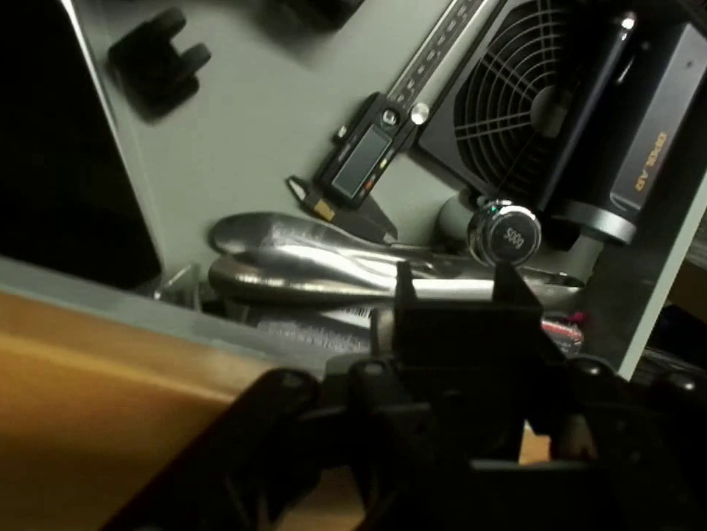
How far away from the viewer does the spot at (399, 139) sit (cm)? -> About 30.9 cm.
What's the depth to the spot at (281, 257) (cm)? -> About 28.1 cm.
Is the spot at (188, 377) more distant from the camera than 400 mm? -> Nope.
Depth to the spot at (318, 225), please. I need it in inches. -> About 12.3 in.
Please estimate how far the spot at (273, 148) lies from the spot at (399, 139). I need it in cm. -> About 7.2 cm.
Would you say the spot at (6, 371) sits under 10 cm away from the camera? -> Nope.
